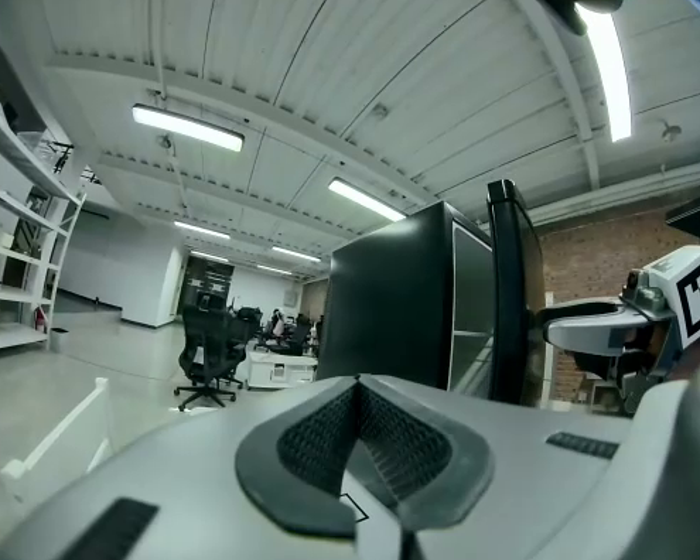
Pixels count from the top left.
- So how far away from us is the point at (x=463, y=191) in this picture, in feet? Just the number.
= 8.2
- Depth reading at the office chair at (x=205, y=351), in feet? Just the number.
= 5.7
- quick q: the point at (x=256, y=388) farther from cam than the fridge at (x=409, y=296)? (yes/no)
= Yes.
- which one closer to camera, the point at (x=301, y=375) or the point at (x=210, y=214)?
= point at (x=301, y=375)
- What distance separates the point at (x=262, y=108) from the camera, in feet? Just the number.
= 5.2
- Need the camera-distance difference: the point at (x=215, y=260) minus the point at (x=474, y=99). In feet, please. Just the number.
= 11.9
